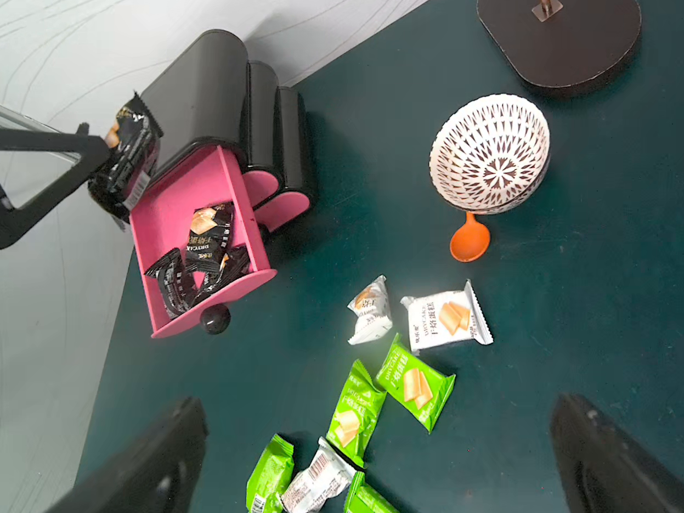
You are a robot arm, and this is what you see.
Question: If this photo were flipped top-to-bottom, which side of the white biscuit-printed packet at (445,317) would the black cookie packet at (120,180) be on: right or left?
(a) right
(b) left
Answer: (b)

Question: Suppose you trimmed away the right half of the picture. Would most of the black cookie packet at (120,180) remain?
(a) yes
(b) no
Answer: (a)

Question: If you rotated this photo by 180 degrees, would the white biscuit-printed packet at (445,317) be the lower of the two, compared with the black cookie packet at (120,180)?
(a) no
(b) yes
Answer: (a)

